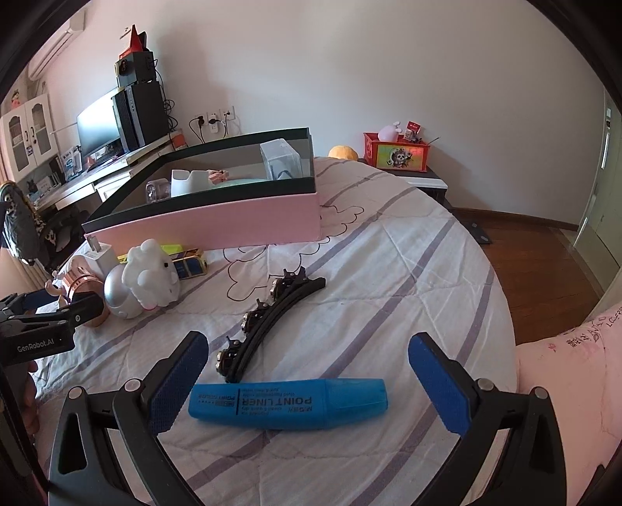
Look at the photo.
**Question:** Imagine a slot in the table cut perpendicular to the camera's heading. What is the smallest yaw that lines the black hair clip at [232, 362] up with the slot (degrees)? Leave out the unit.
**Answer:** 55

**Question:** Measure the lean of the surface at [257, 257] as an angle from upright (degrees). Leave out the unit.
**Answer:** 90

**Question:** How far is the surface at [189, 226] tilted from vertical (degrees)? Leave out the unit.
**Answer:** 1

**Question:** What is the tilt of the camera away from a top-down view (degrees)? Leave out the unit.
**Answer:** 51

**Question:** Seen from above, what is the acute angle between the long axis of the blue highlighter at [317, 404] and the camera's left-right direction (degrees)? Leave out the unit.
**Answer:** 2

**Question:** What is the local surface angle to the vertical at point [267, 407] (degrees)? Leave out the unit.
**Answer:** 86

